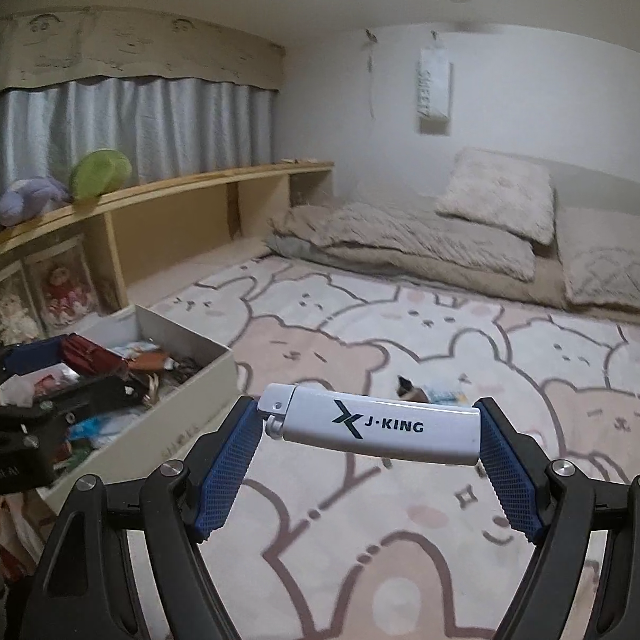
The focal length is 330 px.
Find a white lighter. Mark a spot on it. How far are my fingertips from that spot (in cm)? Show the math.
Where the fingertips would meet: at (370, 406), depth ~ 12.9 cm
White lighter: at (373, 424), depth ~ 10.2 cm
Forward = object depth - fingertip depth = 10.2 - 12.9 = -2.7 cm
Right of the fingertips ~ 0.1 cm
Down from the fingertips ~ -0.1 cm
Straight-line distance = sqrt(forward**2 + right**2 + down**2) = sqrt((-2.7)**2 + 0.1**2 + (-0.1)**2) = 2.7 cm
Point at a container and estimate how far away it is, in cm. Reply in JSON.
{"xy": [179, 344], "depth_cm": 44.3}
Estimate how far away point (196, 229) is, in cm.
103.9
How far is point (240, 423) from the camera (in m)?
0.09
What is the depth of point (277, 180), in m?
1.09
